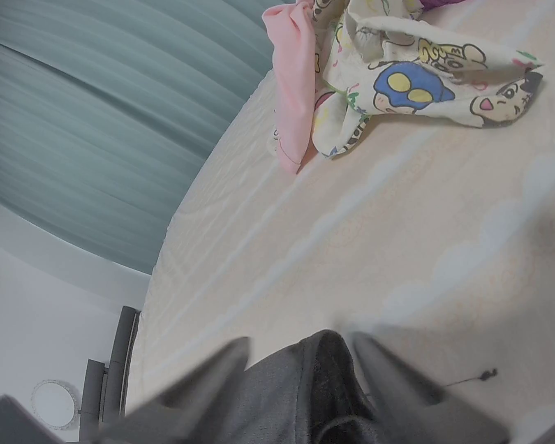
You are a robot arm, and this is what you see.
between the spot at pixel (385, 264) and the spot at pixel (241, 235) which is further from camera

the spot at pixel (241, 235)

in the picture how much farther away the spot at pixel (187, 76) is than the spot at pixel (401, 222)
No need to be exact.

about 1027 millimeters

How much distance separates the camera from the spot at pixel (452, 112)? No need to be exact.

about 88 millimeters

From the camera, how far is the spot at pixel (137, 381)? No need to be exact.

about 542 millimeters

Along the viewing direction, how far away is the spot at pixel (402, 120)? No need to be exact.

about 133 millimeters

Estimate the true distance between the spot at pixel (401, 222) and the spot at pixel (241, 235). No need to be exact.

about 206 millimeters

